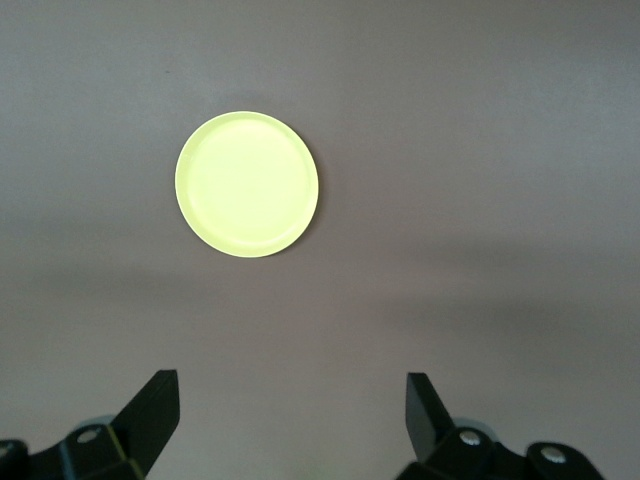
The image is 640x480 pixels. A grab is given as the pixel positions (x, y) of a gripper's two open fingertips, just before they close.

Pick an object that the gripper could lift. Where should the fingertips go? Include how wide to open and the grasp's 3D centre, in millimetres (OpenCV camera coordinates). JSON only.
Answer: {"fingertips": [[265, 236], [273, 260]], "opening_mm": 35, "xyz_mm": [-71, 9, 522]}

